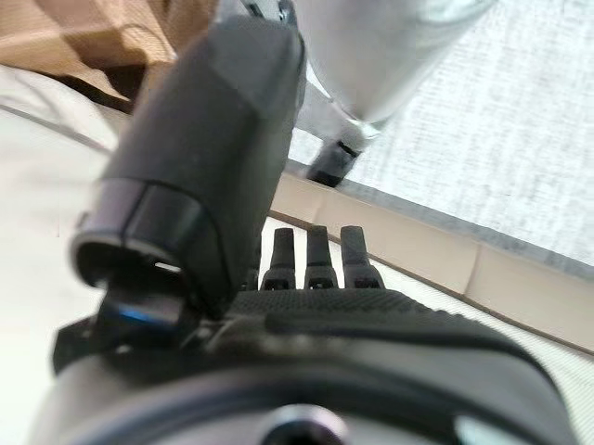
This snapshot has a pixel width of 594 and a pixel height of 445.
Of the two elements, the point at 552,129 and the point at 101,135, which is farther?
the point at 552,129

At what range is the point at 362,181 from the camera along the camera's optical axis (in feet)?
2.20

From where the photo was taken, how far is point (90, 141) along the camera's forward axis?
355 mm

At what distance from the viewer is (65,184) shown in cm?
29.7

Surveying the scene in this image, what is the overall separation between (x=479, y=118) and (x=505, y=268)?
0.42 metres

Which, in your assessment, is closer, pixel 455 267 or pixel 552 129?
pixel 455 267

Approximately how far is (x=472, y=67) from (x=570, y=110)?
0.731 feet

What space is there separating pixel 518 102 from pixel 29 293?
880 mm

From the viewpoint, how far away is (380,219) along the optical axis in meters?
0.38

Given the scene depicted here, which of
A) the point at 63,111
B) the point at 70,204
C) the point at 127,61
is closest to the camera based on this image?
the point at 70,204

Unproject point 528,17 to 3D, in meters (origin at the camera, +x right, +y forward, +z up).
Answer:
(0.538, 0.584, 0.430)

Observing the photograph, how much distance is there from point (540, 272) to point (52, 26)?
2.618ft

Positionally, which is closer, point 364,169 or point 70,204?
point 70,204

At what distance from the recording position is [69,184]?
296 millimetres

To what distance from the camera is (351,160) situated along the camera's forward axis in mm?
654

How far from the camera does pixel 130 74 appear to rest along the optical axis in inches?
21.91

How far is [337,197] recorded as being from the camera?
0.40 meters

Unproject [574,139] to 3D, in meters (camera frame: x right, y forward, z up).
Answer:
(0.637, 0.587, 0.170)

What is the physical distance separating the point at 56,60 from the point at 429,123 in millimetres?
759

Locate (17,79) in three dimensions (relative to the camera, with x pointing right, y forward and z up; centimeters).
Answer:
(-37.0, 39.9, 20.2)

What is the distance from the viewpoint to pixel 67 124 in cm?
36.5

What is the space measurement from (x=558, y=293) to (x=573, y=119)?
48.4 cm

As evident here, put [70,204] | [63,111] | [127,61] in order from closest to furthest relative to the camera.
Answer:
[70,204] < [63,111] < [127,61]
